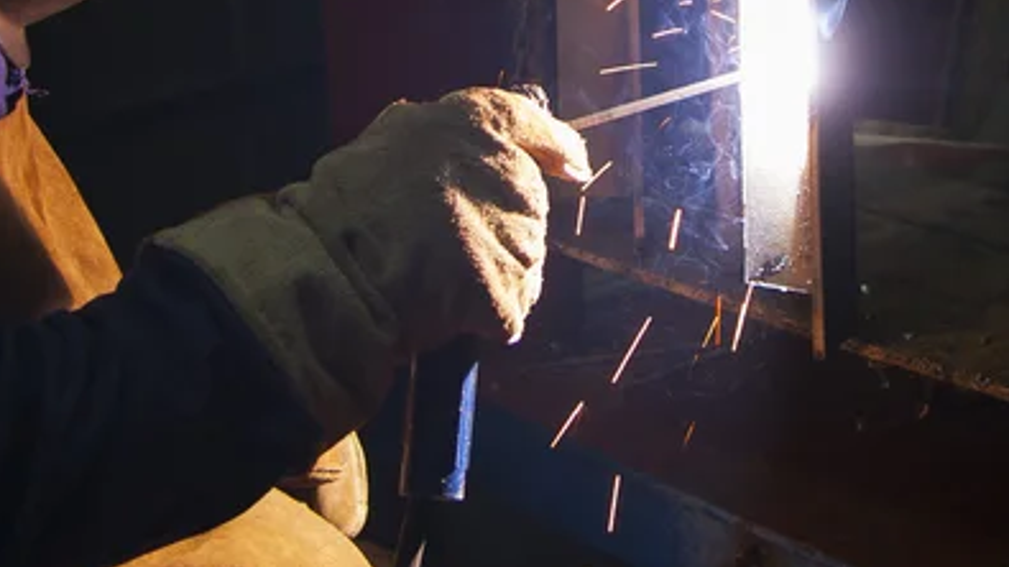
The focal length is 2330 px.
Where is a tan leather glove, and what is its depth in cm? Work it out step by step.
Position in the image: (394, 246)
Edges: (251, 328), (573, 134)
Span in the image = √((573 − 251)² + (328 − 134)²) = 376 px
Real span ≈ 17.6 cm
Distance from the camera = focal length × real span / span in the image = 2330 × 17.6 / 376 = 109.1 cm
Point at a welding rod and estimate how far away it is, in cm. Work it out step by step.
Position in the image: (655, 100)
Edges: (570, 126), (736, 77)
Span in the image = √((736 − 570)² + (126 − 77)²) = 173 px
Real span ≈ 9.7 cm
Distance from the camera = focal length × real span / span in the image = 2330 × 9.7 / 173 = 130.6 cm
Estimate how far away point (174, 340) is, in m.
1.044
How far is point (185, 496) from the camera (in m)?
1.046
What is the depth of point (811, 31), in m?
1.386
